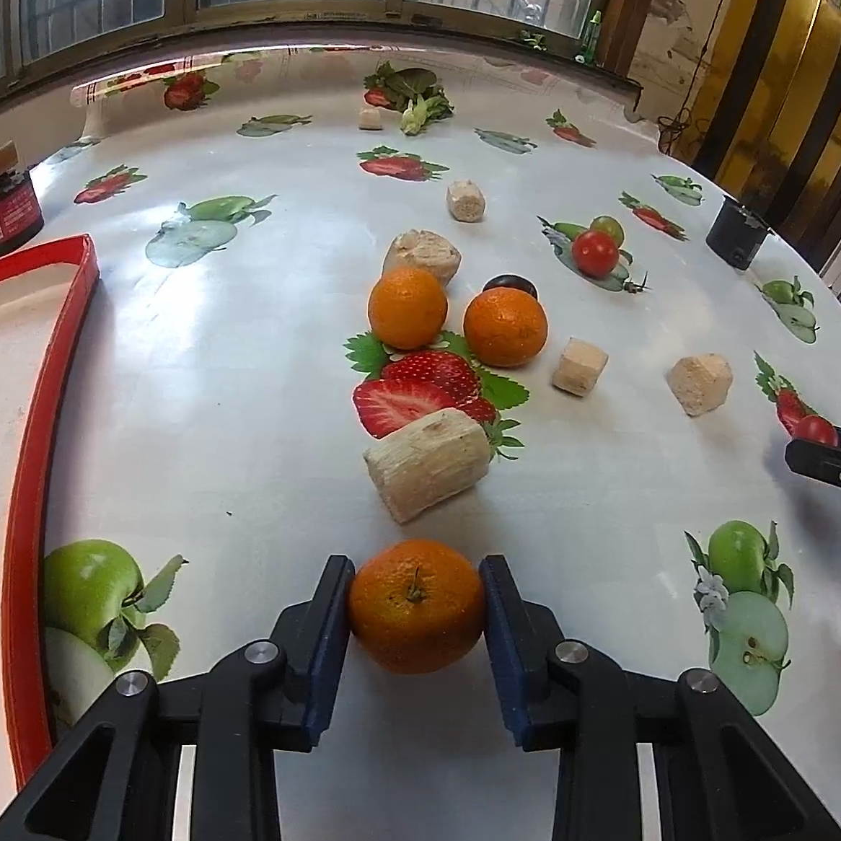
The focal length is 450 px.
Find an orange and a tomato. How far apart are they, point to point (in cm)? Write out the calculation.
Orange: pixel (419, 597), depth ≈ 9.8 cm
Tomato: pixel (595, 252), depth ≈ 24.2 cm
Difference across the image ≈ 19.5 cm
Depth difference = 24.2 - 9.8 = 14.4 cm
Distance = √(difference across the image² + depth difference²) = √(19.5² + 14.4²) = 24.2 cm
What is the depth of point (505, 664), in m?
0.08
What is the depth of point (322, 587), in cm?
10.2
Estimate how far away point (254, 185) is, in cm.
27.4
